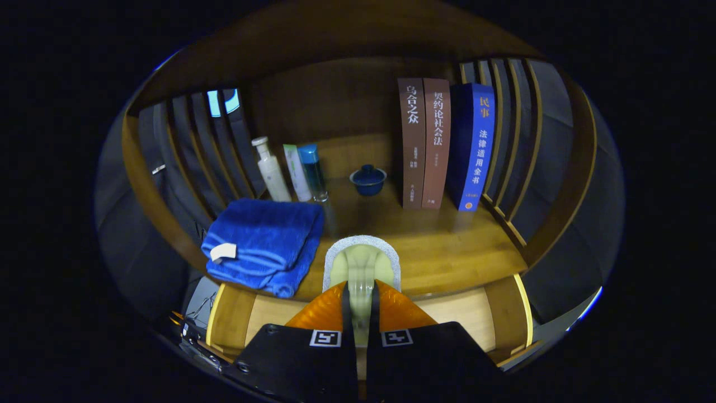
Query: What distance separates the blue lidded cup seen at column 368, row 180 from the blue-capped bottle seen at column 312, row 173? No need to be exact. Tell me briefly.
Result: About 4 inches, straight-line.
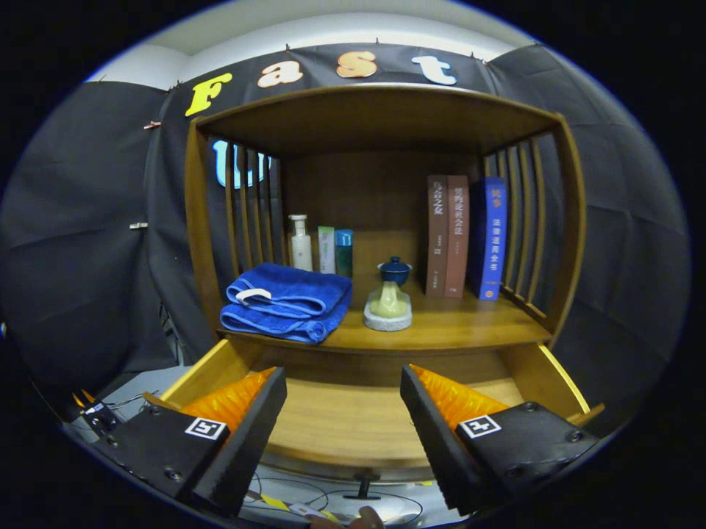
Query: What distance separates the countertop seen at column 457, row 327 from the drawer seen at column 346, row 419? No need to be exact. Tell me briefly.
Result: About 9 inches, straight-line.
